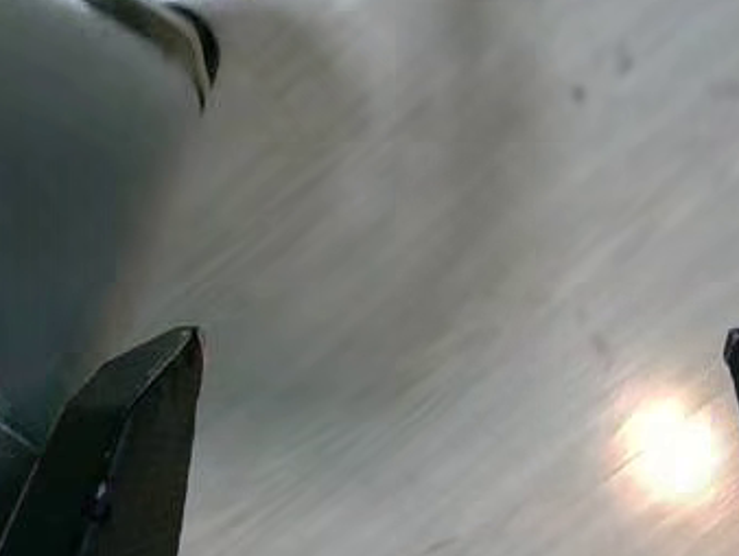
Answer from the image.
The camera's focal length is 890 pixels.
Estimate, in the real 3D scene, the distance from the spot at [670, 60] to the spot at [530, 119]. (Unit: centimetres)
10 cm.
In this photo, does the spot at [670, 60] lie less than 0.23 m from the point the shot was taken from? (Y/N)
N.
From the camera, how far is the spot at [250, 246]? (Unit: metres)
0.61 m.
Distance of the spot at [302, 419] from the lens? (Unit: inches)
26 in.
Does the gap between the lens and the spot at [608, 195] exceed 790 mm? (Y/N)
N.
